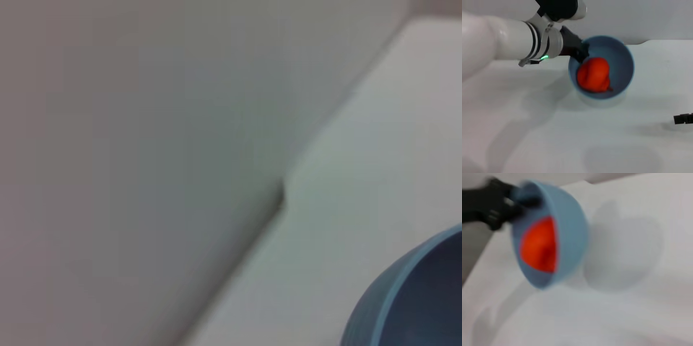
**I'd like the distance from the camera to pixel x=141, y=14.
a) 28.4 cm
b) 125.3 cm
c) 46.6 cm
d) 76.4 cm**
a

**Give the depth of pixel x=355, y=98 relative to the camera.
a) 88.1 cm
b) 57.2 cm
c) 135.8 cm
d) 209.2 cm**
b

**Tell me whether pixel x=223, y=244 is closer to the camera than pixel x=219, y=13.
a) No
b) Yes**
a

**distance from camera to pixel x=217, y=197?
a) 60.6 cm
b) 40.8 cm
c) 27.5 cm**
b

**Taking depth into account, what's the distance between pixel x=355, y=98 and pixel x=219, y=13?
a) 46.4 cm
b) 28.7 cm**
b

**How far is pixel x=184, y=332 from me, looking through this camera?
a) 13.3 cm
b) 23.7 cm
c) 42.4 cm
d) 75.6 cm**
c

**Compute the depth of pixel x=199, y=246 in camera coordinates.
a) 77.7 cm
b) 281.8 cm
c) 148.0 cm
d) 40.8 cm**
d

